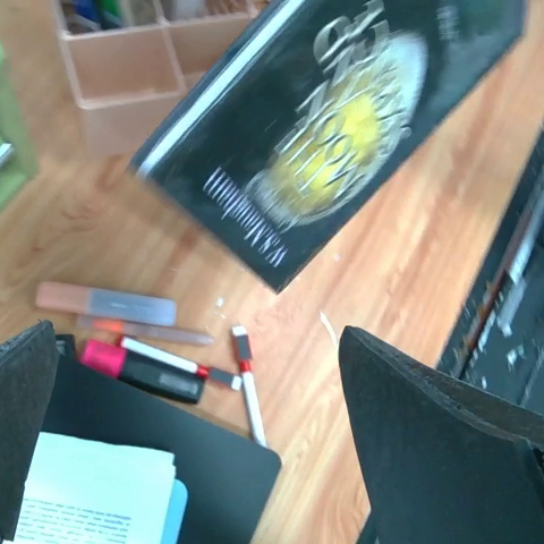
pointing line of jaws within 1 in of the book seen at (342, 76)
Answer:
No
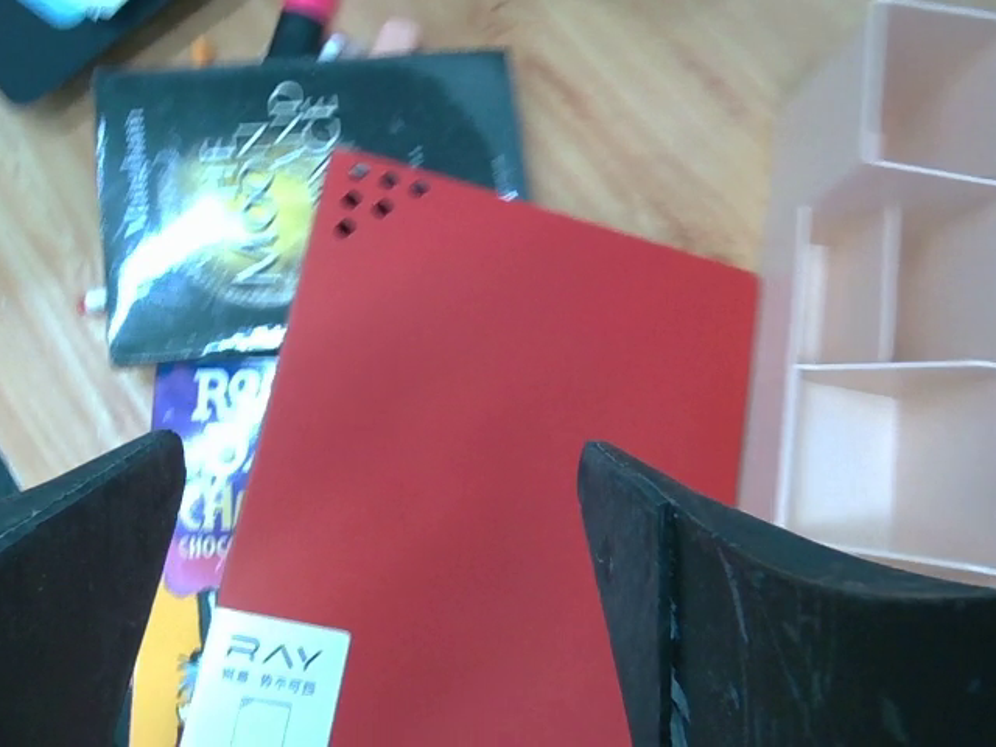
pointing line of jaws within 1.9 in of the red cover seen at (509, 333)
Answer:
No
